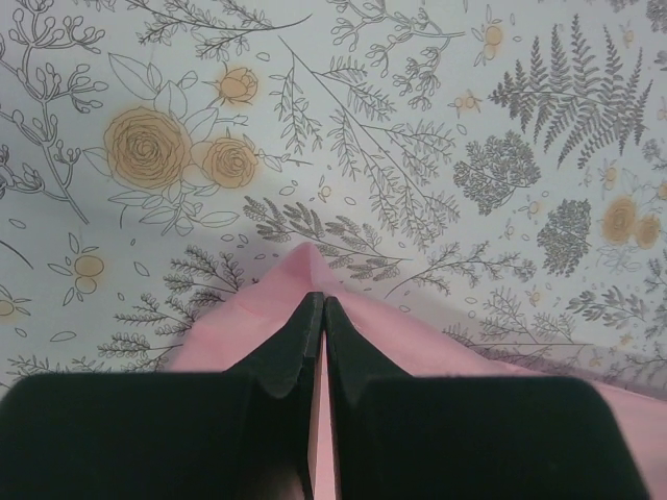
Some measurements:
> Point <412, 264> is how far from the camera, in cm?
about 27.1 centimetres
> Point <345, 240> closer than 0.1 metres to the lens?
no
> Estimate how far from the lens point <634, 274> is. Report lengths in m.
about 0.356 metres
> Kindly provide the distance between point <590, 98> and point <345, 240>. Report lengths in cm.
about 21.4 centimetres
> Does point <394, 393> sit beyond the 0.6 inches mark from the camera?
yes
